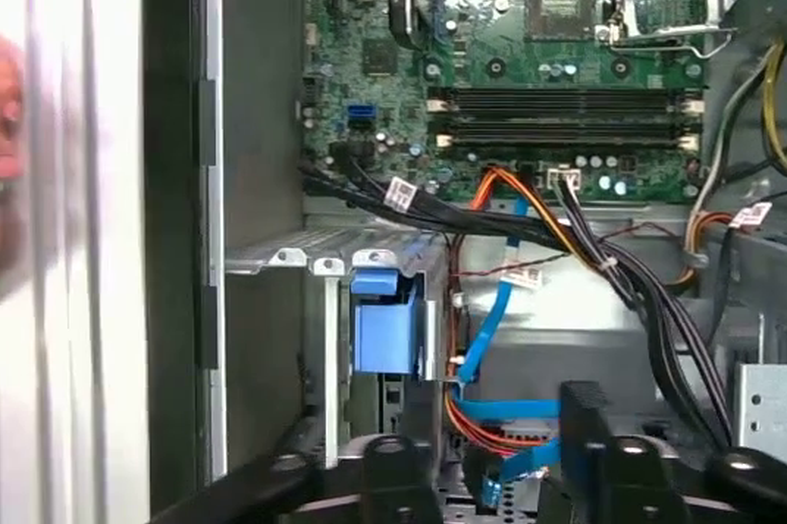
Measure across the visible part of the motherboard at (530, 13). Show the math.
Physical size ≈ 24.2 cm
Opposite edges: (307, 13), (709, 13)
Size in pixels = 709 - 307 = 402 px
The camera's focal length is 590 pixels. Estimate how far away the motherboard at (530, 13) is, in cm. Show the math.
Depth = focal length · physical size / size in pixels = 590 · 24.2 / 402 = 35.5 cm
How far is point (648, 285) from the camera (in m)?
0.293
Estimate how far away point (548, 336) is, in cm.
38.0
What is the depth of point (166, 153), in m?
0.210
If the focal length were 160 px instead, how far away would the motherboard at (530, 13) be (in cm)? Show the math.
Depth = focal length · physical size / size in pixels = 160 · 24.2 / 402 = 9.6 cm
